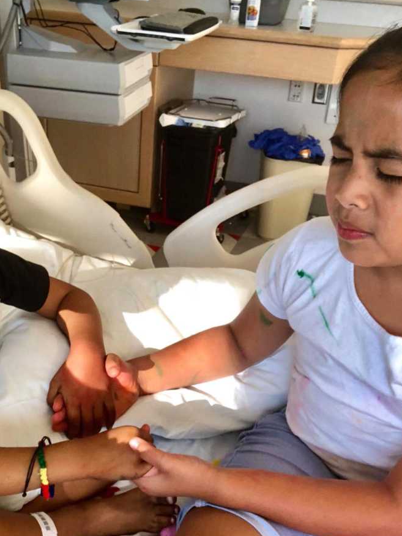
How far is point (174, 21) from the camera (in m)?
1.883
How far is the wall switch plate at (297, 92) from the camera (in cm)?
311.1
